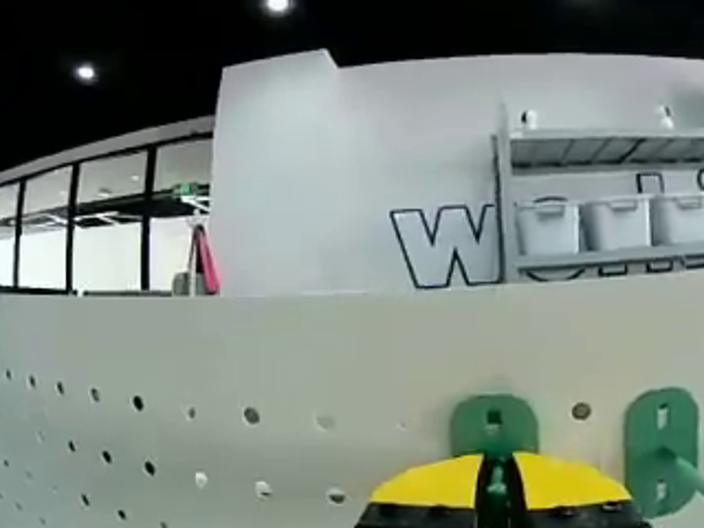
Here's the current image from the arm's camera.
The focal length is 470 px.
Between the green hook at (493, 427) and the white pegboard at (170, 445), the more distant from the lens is the white pegboard.
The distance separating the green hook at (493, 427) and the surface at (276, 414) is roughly 6.7 cm.
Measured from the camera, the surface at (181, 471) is 15.3 cm away.
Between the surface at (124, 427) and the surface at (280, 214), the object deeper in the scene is the surface at (280, 214).
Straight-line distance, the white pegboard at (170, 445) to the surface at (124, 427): 2.5 cm.
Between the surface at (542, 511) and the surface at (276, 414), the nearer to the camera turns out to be the surface at (542, 511).
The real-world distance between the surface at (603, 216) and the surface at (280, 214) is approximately 172.2 cm.
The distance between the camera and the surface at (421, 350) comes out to 13.1 cm.
